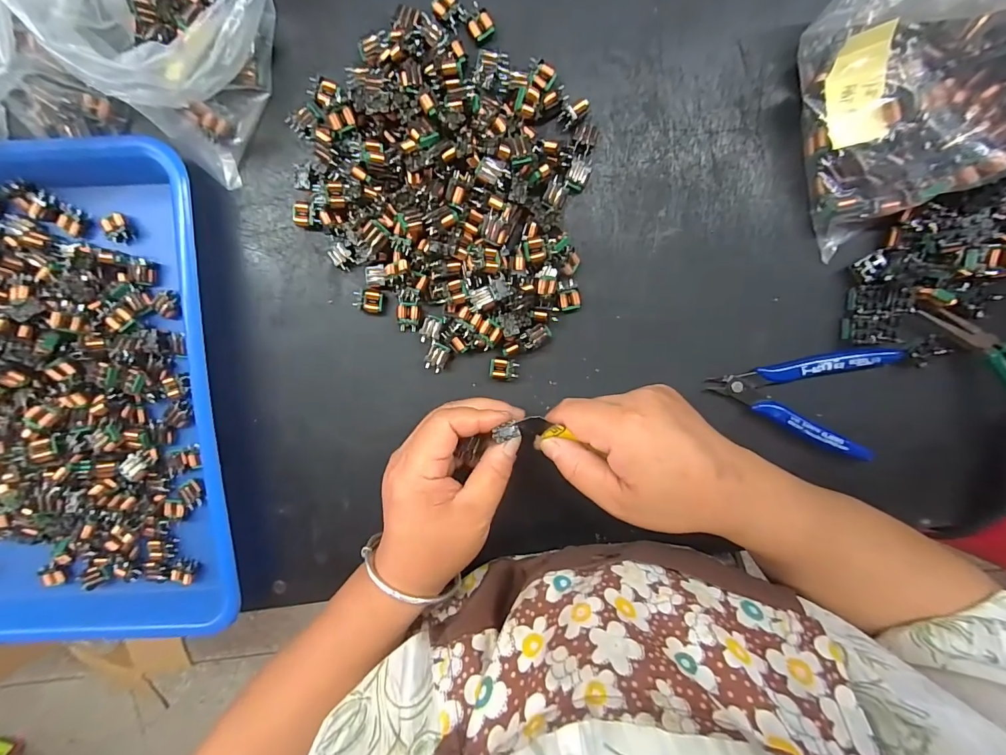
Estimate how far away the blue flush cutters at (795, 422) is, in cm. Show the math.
Edges: (705, 388), (905, 352)
Physical span ≈ 14.2 cm
Span in pixels = √((905 - 705)² + (388 - 352)²) = 203 px
Focal length ≈ 420 px
Depth = focal length × physical span / span in pixels = 420 × 14.2 / 203 = 29.4 cm
